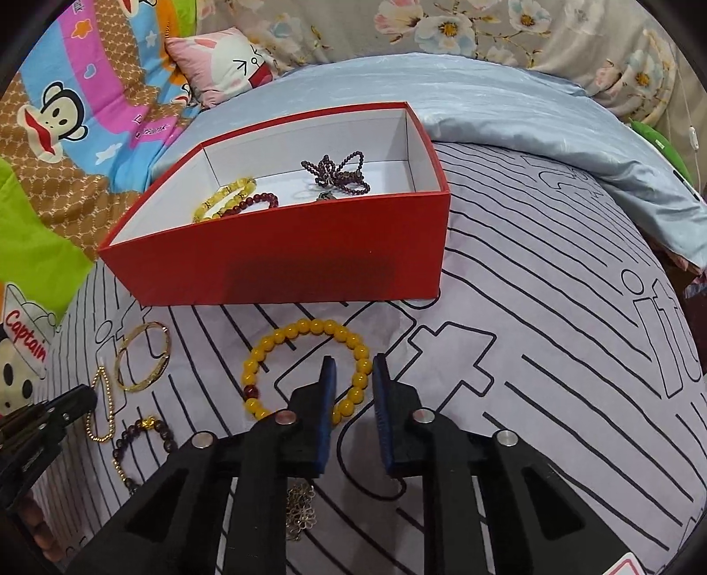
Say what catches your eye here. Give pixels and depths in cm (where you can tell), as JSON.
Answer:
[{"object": "yellow bead bracelet", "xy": [305, 367]}, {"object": "pink pillow", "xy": [221, 67]}, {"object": "red box", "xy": [283, 261], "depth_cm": 12.9}, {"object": "light blue pillow", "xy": [508, 93], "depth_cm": 37.9}, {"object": "cartoon monkey blanket", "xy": [58, 115]}, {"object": "pale yellow bracelet", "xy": [223, 199]}]

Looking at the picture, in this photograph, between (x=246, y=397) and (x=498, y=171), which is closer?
(x=246, y=397)

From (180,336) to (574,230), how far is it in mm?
304

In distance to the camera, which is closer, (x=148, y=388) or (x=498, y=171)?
(x=148, y=388)

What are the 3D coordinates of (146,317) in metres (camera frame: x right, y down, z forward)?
(-0.166, 0.016, 0.171)

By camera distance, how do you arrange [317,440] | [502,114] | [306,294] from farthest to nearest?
[502,114], [306,294], [317,440]

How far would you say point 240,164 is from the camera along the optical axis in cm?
25.9

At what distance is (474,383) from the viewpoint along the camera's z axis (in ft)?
0.375

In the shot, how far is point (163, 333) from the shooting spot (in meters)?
0.158

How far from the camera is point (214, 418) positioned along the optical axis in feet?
0.392

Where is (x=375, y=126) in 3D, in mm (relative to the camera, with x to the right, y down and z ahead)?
(20, -163, 226)

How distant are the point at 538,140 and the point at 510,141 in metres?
0.040

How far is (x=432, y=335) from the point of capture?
133 millimetres

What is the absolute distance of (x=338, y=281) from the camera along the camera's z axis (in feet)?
0.453

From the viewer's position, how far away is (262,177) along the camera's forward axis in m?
0.272

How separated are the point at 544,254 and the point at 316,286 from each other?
0.152 meters

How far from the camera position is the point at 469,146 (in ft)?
0.859

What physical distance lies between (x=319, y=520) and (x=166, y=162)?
0.494 metres
